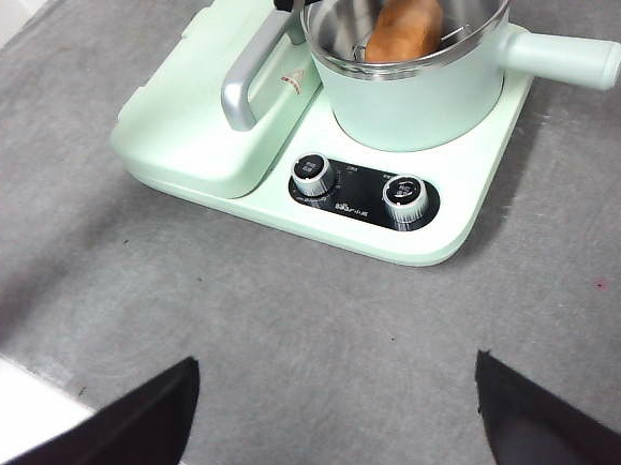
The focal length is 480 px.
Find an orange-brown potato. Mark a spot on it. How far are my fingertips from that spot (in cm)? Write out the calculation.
Where the fingertips would meet: pixel (340, 371), depth ≈ 12.3 cm
Orange-brown potato: pixel (408, 32), depth ≈ 37.4 cm
Forward = object depth − fingertip depth = 37.4 − 12.3 = 25.1 cm
Right of the fingertips ≈ 5.4 cm
Down from the fingertips ≈ -20.1 cm
Distance = √(forward² + right² + down²) = √(25.1² + 5.4² + (-20.1)²) = 32.6 cm
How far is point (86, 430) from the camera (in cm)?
8.6
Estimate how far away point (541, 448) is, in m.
0.089
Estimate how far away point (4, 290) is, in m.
0.525
